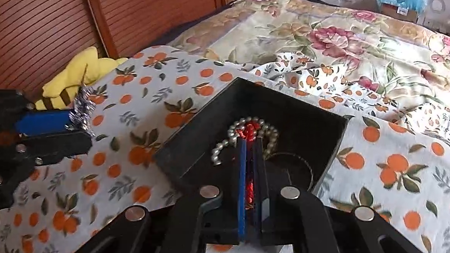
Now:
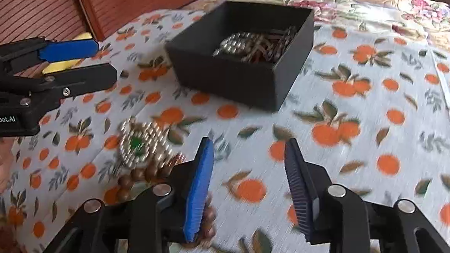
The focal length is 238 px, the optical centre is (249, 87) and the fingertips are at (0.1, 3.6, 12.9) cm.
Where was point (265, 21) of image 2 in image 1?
[283, 107]
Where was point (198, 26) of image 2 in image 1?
[199, 117]
